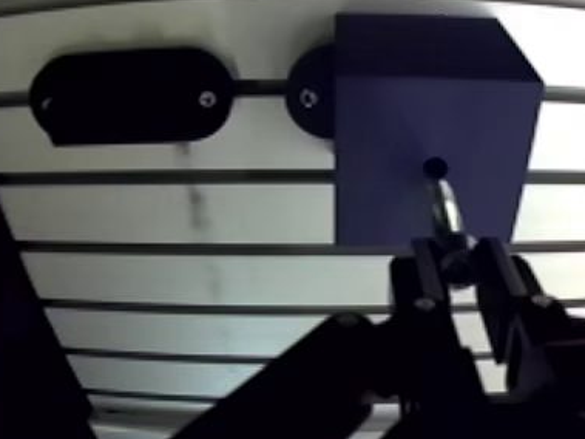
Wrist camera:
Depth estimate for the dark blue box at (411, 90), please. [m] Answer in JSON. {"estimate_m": 0.201}
